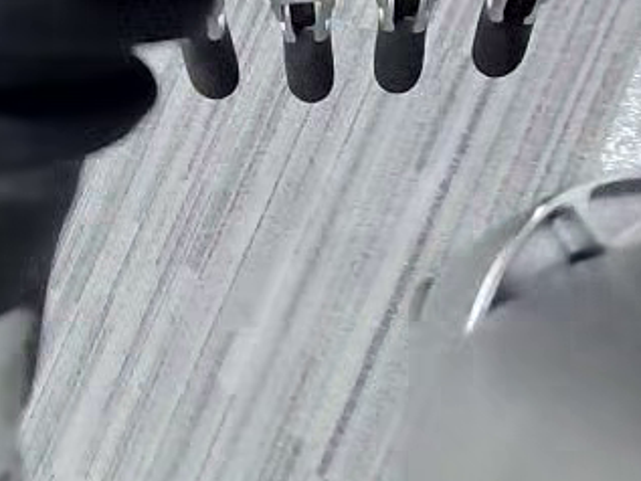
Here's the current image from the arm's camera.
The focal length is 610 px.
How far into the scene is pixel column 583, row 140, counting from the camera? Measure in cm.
Roughly 57.2 centimeters from the viewpoint.
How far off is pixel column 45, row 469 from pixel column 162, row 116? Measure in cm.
46.7 centimeters
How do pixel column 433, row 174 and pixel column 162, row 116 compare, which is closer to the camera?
The nearer one is pixel column 433, row 174.
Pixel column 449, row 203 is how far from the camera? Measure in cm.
I'd say 61.7 centimeters.
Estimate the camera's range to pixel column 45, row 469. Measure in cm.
77.7 centimeters.
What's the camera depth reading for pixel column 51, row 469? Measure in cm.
Estimated at 77.3 centimeters.
